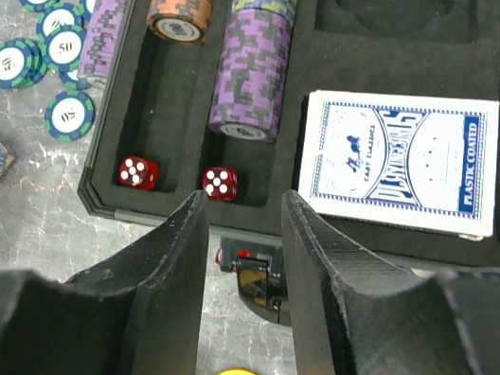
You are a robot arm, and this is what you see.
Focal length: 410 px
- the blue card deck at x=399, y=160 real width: 65 mm
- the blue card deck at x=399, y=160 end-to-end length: 93 mm
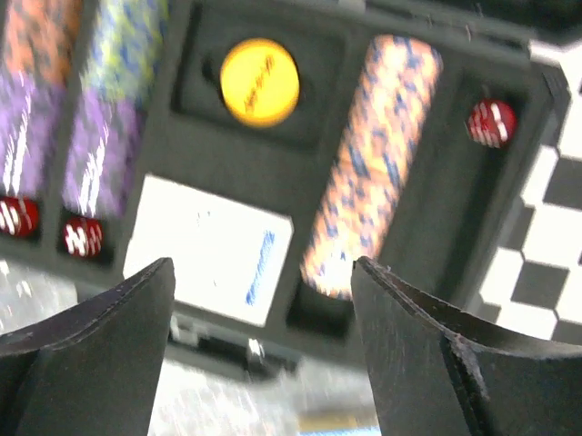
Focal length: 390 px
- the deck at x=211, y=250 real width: 93 mm
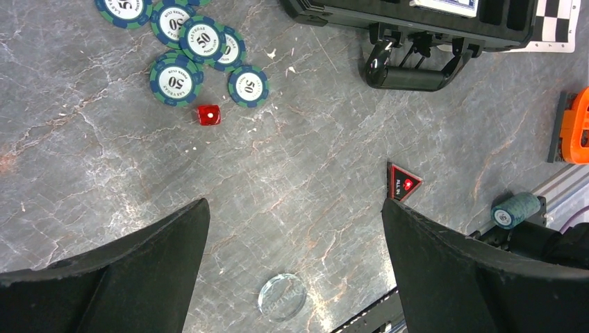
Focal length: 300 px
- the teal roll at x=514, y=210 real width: 42 mm
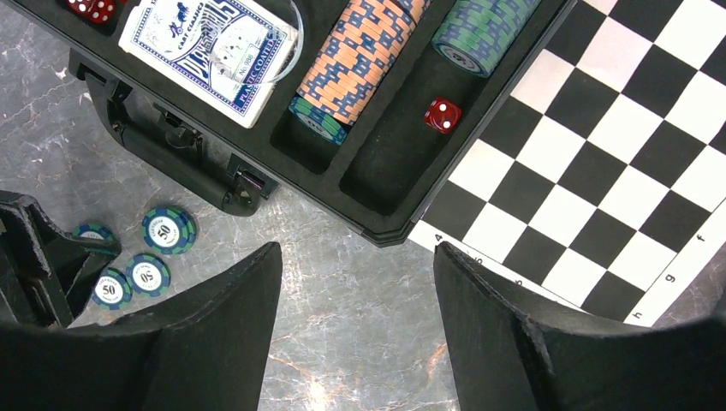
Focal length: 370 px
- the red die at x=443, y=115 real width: 20 mm
